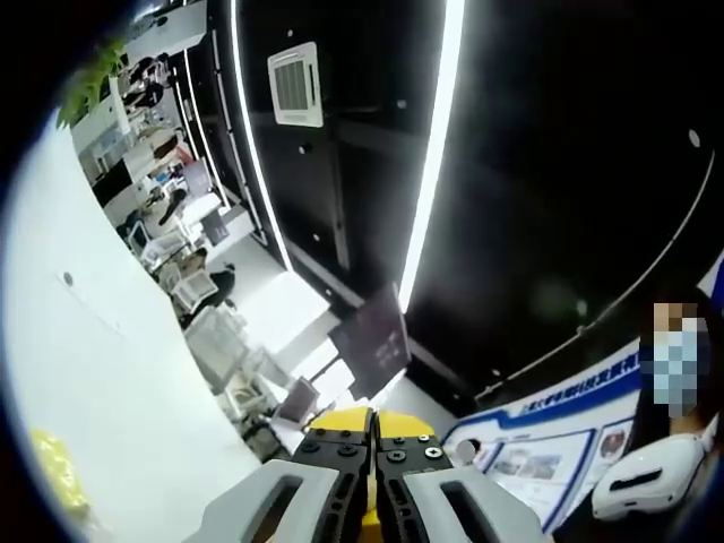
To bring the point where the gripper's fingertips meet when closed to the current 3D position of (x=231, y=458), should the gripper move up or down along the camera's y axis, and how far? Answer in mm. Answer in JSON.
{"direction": "down", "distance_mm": 406}

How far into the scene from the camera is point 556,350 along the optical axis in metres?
2.050

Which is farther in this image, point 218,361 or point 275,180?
point 275,180

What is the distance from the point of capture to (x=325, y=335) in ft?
16.911

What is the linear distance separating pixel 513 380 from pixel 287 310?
15.483ft

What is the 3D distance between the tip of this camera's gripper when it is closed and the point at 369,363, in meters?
0.980

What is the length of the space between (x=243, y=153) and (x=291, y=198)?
71.93 inches

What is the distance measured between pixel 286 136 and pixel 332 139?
102.3 cm

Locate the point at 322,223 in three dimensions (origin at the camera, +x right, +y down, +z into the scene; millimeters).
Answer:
(-792, -1118, 3535)

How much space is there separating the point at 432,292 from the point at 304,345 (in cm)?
319.4

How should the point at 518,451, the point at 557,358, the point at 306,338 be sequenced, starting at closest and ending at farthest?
1. the point at 518,451
2. the point at 557,358
3. the point at 306,338

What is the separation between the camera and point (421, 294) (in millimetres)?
3144

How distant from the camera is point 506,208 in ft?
5.339

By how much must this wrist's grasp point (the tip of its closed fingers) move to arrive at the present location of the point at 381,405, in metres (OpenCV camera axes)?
(0.151, 2.100, 4.233)

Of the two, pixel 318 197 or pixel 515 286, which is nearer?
pixel 515 286

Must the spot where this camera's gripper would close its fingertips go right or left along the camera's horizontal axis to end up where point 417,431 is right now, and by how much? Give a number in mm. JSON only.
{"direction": "right", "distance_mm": 19}

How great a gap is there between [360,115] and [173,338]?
227.9cm

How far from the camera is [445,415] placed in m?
4.366

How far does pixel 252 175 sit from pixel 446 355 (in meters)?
5.144

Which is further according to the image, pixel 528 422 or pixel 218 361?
pixel 528 422

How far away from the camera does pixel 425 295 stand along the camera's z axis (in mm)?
3091

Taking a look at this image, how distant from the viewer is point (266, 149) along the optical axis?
3086 mm

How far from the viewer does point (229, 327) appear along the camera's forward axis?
1.378 m

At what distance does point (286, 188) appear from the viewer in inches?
138.40

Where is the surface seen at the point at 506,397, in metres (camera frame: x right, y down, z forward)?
(1.883, 1.453, 2.824)

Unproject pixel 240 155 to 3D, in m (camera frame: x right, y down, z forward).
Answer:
(-2.883, -3.022, 3.911)

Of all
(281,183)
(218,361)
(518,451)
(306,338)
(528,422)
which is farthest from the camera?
(306,338)
